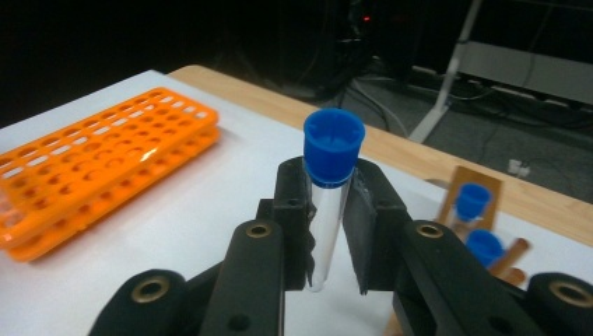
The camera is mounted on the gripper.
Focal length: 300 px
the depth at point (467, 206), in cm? 17.0 cm, roughly.
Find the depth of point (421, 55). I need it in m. 1.888 m from the camera.
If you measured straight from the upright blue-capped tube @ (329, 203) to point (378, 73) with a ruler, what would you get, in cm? Approximately 211.7 cm.
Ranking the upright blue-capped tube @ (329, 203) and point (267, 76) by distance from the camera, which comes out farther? Probably point (267, 76).
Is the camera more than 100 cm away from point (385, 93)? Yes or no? Yes.
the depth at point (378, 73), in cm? I'd say 202.7 cm.
